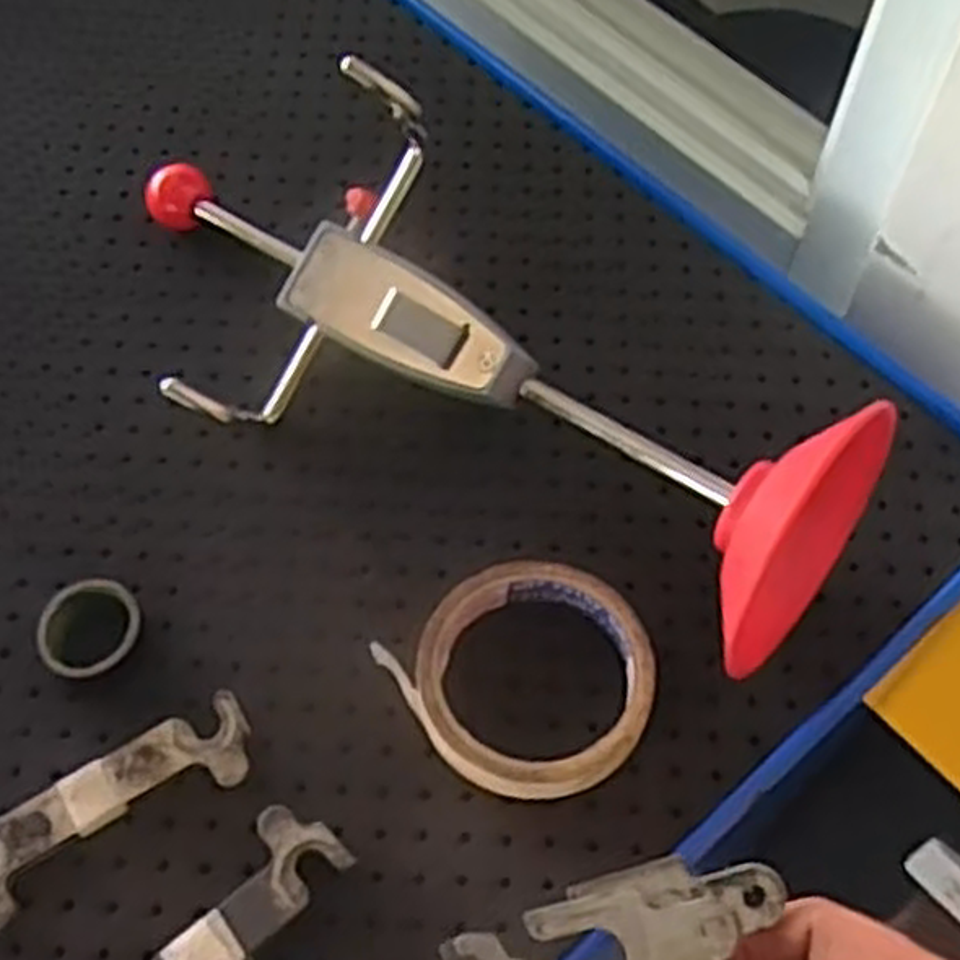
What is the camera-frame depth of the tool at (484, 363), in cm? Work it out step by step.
Opposite edges: (162, 165), (819, 590)
Physical size parallel to the image plane: about 33.4 cm
Size in pixels = sqrt((819 - 162)^2 + (590 - 165)^2) = 782 px
Focal length: about 1210 px
Depth = focal length * physical size / size in pixels = 1210 * 33.4 / 782 = 51.7 cm
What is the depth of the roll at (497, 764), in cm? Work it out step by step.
Opposite edges: (461, 581), (598, 785)
Physical size parallel to the image plane: about 9.7 cm
Size in pixels = sqrt((598 - 461)^2 + (785 - 581)^2) = 246 px
Depth = focal length * physical size / size in pixels = 1210 * 9.7 / 246 = 47.7 cm
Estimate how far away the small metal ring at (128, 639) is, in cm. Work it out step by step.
Opposite edges: (35, 629), (141, 629)
Physical size parallel to the image plane: about 4.2 cm
Size in pixels = 141 - 35 = 106 px
Depth = focal length * physical size / size in pixels = 1210 * 4.2 / 106 = 47.9 cm
